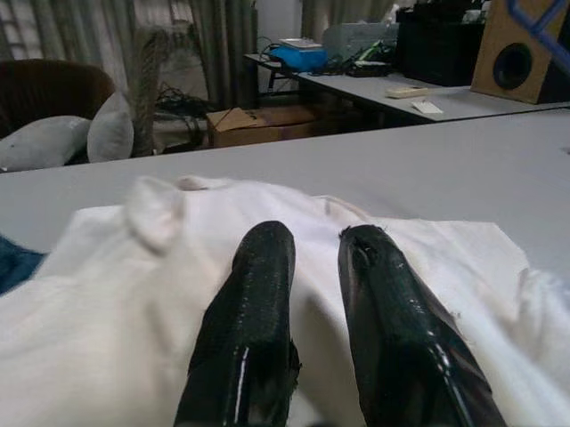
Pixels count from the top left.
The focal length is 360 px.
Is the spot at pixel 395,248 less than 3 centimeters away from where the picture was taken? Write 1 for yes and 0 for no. 0
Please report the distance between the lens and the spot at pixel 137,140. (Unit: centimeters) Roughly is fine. 113 centimeters
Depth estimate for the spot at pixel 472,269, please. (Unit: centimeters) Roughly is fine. 26 centimeters
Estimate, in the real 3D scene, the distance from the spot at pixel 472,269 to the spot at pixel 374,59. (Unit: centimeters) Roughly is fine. 129 centimeters
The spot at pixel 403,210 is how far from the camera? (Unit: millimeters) 414 millimeters
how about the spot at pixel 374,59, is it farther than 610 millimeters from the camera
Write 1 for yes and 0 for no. 1
